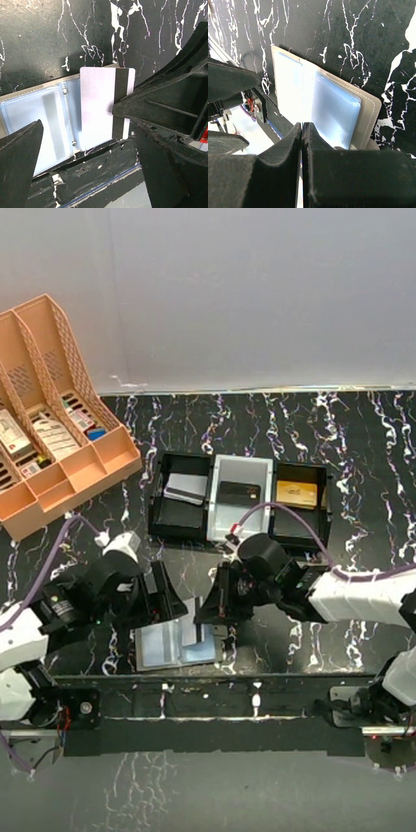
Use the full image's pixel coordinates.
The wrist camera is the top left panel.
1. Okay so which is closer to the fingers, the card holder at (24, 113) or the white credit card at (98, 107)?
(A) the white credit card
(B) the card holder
A
